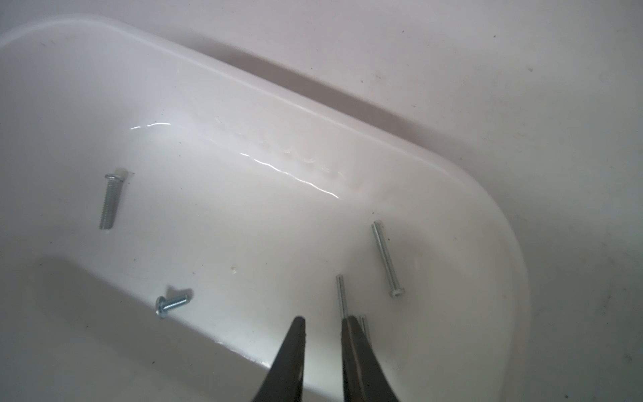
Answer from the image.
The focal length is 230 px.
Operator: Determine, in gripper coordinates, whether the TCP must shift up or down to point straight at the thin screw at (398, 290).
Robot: down
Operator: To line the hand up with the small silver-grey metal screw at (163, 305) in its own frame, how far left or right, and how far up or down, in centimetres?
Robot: left 9.7 cm, down 2.7 cm
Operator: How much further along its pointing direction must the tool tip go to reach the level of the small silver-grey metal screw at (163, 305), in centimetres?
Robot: 3.3 cm
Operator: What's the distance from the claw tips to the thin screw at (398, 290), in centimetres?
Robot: 6.5 cm
